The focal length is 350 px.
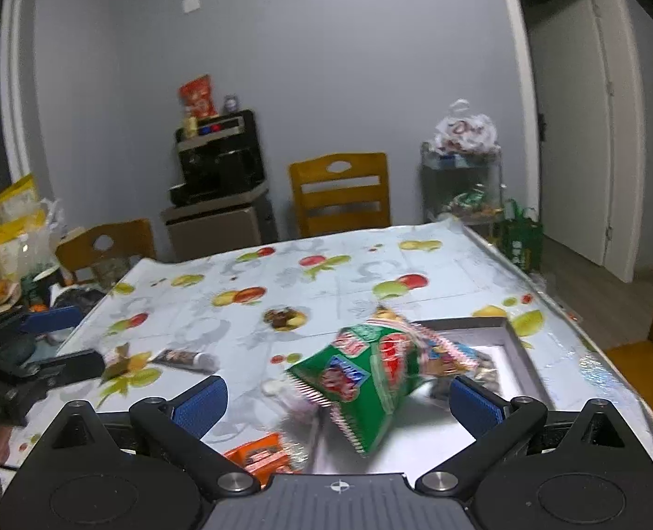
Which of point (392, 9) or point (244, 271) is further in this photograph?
point (392, 9)

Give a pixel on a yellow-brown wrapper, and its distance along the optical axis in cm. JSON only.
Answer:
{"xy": [123, 359], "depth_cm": 42.6}

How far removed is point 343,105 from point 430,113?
0.405 m

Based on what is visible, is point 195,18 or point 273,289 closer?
point 273,289

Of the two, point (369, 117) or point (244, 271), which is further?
point (369, 117)

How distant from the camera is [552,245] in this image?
8.017ft

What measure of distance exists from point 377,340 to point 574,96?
2686 millimetres

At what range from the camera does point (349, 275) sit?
61.2cm

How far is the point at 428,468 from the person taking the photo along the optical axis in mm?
232

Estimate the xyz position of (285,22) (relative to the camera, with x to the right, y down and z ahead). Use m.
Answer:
(-0.203, -1.157, 1.346)

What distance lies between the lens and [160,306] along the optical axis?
2.058 ft

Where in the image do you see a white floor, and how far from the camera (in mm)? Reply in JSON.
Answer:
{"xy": [442, 435], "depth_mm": 259}

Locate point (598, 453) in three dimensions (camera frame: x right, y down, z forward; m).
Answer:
(0.057, 0.038, 0.047)

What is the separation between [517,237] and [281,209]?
1163mm

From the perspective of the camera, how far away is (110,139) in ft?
4.642

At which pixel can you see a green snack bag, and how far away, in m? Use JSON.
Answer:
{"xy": [369, 387], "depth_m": 0.238}

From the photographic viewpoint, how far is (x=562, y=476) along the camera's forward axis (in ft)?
0.142

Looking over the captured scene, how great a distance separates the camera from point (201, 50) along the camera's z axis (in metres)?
1.406

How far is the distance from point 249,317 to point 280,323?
61 millimetres

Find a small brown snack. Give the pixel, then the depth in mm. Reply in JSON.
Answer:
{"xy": [286, 316], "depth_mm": 507}

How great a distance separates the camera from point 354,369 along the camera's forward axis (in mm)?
251

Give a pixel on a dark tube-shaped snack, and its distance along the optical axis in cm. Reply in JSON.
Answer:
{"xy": [188, 359], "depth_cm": 41.4}

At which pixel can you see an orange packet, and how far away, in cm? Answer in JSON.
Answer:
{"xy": [262, 456], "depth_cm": 24.9}
